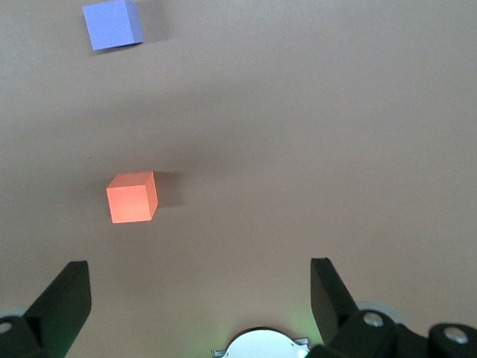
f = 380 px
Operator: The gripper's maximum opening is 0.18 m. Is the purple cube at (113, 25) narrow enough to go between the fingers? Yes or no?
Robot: yes
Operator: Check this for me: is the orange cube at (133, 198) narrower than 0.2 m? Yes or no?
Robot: yes
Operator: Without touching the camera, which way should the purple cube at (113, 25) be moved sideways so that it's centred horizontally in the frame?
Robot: right
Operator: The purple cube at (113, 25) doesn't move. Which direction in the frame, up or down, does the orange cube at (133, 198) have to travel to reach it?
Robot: up
